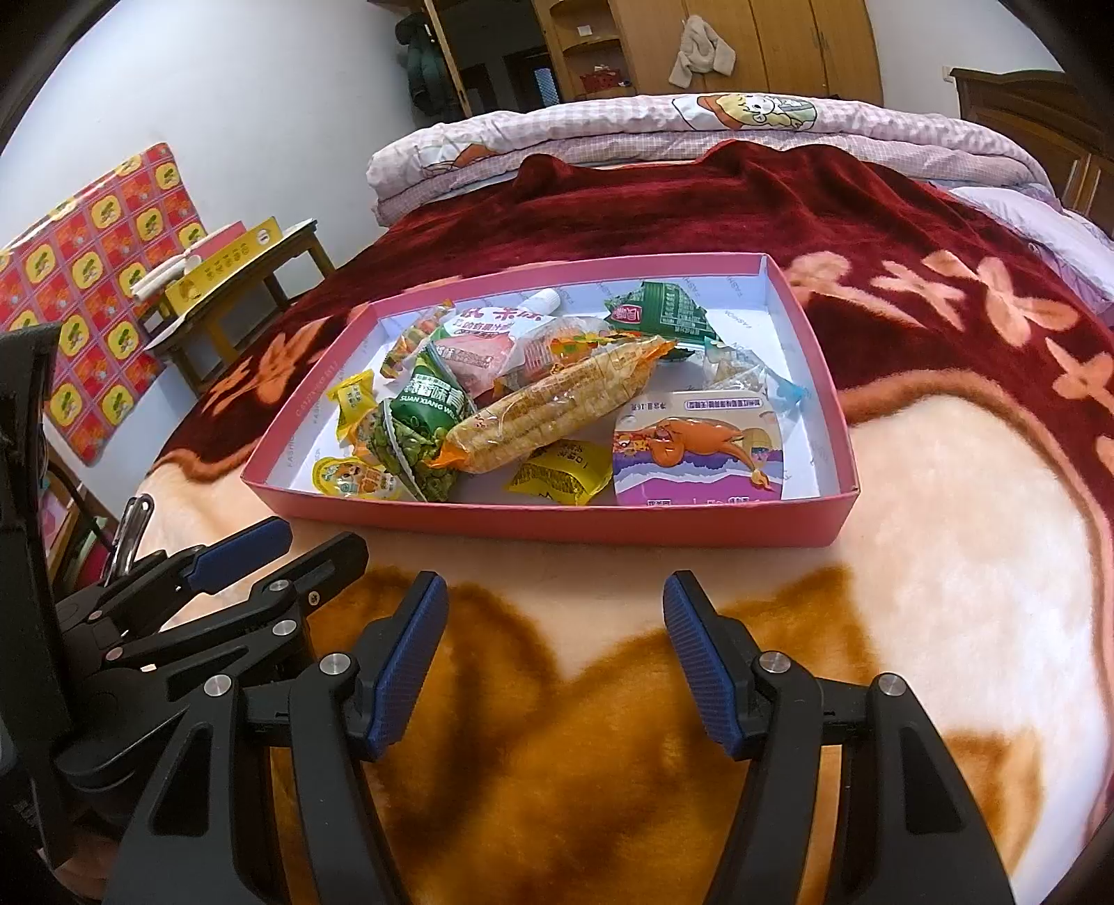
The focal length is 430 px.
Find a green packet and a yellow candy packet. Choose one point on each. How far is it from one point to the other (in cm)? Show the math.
Green packet: at (404, 431), depth ≈ 16.2 cm
Yellow candy packet: at (566, 473), depth ≈ 15.3 cm
Offset in the image plane ≈ 6.6 cm
Depth offset = 16.2 − 15.3 = 0.9 cm
Total distance = √(offset in the image plane² + depth offset²) = √(6.6² + 0.9²) = 6.7 cm
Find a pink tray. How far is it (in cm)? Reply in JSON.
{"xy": [779, 523], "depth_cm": 12.0}
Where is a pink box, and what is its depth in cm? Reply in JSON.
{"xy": [759, 315], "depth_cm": 22.0}
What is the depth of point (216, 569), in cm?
13.2
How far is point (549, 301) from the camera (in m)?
0.26
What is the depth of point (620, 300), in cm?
19.4
